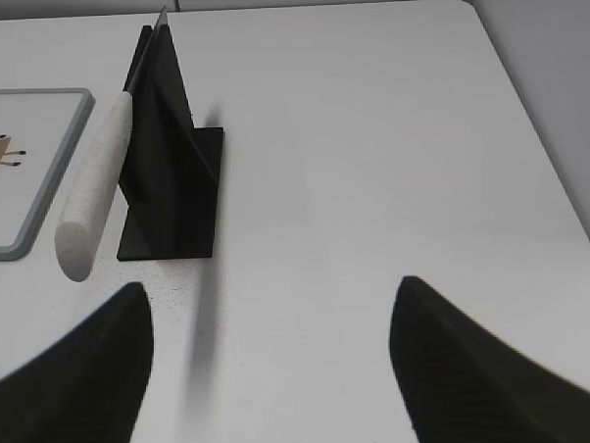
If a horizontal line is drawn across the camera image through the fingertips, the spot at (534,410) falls below it.
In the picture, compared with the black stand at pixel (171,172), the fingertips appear lower.
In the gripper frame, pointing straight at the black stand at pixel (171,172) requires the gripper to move down.
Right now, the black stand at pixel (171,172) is 29 cm from the gripper tips.
